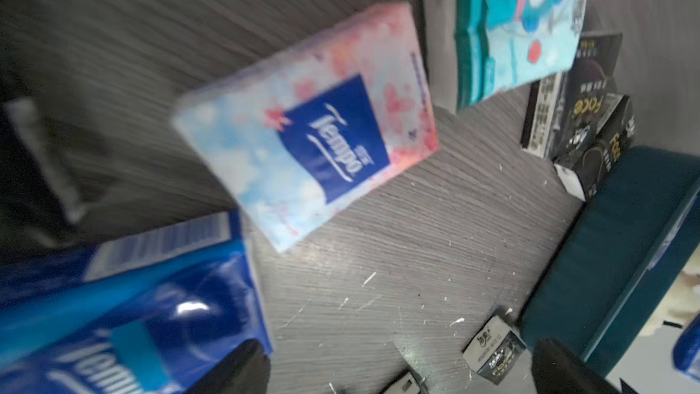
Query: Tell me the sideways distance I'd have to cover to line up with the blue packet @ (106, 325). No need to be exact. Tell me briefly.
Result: To be in line with the blue packet @ (106, 325), the fingertips should slide 8cm left.
